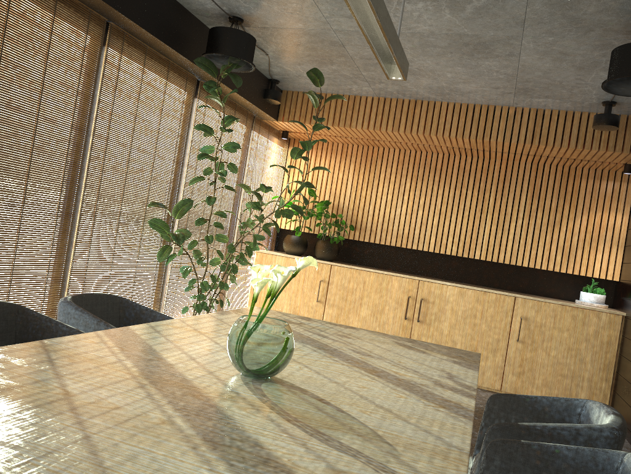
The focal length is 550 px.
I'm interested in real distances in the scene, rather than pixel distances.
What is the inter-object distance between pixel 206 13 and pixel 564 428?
14.9ft

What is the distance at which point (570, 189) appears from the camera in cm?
735

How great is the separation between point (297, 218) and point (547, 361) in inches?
159

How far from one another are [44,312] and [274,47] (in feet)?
11.3

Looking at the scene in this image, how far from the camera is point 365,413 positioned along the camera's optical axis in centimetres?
207

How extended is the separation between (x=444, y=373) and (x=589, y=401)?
78cm

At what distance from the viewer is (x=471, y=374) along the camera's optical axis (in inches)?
123

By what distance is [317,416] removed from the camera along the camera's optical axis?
1.94m

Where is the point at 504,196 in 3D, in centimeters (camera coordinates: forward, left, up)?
(760, -263, 56)

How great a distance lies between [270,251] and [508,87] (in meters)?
3.96

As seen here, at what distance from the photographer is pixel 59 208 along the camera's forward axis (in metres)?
4.34

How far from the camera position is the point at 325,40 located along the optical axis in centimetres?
537

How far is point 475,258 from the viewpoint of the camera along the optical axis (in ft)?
25.2

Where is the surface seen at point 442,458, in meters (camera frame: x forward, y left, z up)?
(1.73, -0.40, -0.70)

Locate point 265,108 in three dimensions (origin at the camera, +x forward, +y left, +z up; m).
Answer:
(7.08, 0.64, 1.67)

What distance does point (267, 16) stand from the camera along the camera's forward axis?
5.01 meters

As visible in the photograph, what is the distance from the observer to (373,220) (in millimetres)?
8348

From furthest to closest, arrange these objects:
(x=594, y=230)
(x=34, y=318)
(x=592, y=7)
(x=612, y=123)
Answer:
(x=594, y=230), (x=612, y=123), (x=592, y=7), (x=34, y=318)

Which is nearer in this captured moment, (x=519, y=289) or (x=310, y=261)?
(x=310, y=261)

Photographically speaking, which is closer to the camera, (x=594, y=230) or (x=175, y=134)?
(x=175, y=134)

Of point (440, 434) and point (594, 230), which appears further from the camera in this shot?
point (594, 230)

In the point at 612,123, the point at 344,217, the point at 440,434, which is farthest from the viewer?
the point at 344,217

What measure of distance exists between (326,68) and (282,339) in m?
4.60
